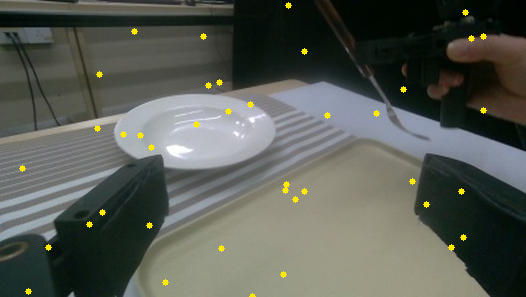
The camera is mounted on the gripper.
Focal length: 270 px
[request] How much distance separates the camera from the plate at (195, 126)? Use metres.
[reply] Roughly 0.422 m.
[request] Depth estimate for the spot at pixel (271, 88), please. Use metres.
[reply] Roughly 0.675 m.
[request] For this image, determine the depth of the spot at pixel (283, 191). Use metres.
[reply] Roughly 0.317 m.
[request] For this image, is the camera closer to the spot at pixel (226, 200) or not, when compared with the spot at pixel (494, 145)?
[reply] Yes.
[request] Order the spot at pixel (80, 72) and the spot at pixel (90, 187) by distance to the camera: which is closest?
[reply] The spot at pixel (90, 187).
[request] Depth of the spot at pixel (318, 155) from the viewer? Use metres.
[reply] Roughly 0.399 m.
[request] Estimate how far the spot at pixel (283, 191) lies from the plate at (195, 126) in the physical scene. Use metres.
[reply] Roughly 0.187 m.
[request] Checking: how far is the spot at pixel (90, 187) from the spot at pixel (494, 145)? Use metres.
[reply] Roughly 0.629 m.
